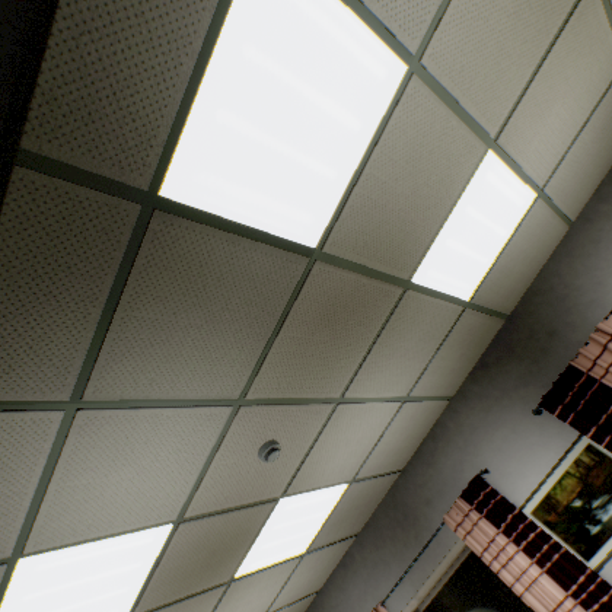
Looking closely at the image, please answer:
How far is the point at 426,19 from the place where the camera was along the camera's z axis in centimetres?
221

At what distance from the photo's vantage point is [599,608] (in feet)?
12.5

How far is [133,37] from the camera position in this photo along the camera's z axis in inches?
58.4

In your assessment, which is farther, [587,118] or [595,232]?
[595,232]

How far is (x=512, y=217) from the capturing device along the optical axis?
3.73 metres

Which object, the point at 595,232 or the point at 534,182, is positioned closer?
the point at 534,182

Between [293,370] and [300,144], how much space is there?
141 centimetres

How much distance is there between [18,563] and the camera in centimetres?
230

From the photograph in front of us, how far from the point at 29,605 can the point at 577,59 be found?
4.70 meters

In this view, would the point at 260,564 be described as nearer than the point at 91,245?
No

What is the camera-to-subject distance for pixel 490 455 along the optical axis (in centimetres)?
470

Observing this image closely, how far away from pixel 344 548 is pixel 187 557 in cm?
272

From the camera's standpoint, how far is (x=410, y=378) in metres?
4.10

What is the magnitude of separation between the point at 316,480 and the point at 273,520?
0.51 meters

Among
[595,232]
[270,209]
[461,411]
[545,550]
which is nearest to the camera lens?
[270,209]

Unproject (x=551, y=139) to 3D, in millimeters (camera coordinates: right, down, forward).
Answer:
(1713, -1167, 3484)

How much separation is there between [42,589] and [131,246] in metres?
2.14

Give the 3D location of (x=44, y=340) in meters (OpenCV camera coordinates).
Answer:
(-1.05, 0.14, 1.78)

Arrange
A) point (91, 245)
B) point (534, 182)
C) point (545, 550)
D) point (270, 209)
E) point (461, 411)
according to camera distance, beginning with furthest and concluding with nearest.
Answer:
point (461, 411)
point (545, 550)
point (534, 182)
point (270, 209)
point (91, 245)

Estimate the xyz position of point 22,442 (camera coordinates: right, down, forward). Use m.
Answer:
(-1.25, 0.60, 1.94)

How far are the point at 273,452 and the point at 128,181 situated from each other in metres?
2.12

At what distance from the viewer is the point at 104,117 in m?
1.54

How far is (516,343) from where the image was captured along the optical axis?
4.70 metres
